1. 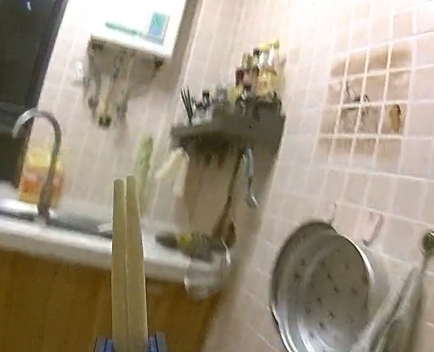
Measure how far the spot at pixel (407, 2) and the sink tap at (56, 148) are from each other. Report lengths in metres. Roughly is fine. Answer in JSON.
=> {"answer_m": 1.24}
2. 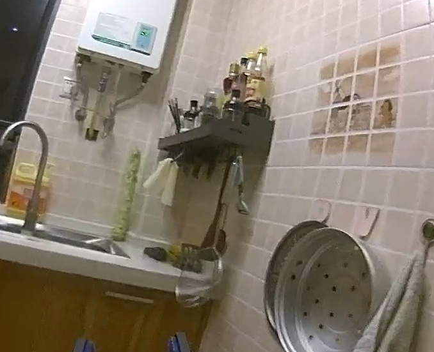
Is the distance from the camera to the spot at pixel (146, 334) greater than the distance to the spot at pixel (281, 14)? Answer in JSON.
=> {"answer": false}
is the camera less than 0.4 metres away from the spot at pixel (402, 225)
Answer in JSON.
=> {"answer": false}
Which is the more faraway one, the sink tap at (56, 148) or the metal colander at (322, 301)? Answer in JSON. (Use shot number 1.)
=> {"answer": "sink tap"}
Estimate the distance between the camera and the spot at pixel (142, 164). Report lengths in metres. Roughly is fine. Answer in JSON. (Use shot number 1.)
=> {"answer_m": 1.66}
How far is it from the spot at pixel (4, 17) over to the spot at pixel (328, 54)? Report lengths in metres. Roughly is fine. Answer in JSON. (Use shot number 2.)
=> {"answer_m": 1.38}
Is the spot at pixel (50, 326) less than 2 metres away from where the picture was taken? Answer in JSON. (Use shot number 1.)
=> {"answer": true}
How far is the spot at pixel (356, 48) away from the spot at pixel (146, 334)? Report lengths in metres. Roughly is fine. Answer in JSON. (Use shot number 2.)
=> {"answer_m": 0.99}
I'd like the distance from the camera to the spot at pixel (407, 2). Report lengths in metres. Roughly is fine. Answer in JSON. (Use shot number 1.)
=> {"answer_m": 0.76}
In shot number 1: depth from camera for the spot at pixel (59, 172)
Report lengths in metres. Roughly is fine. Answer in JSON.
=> {"answer_m": 1.52}
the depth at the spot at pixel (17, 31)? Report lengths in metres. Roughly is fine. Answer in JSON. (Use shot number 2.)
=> {"answer_m": 1.52}
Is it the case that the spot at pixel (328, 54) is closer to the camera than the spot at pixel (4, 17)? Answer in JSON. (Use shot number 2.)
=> {"answer": true}
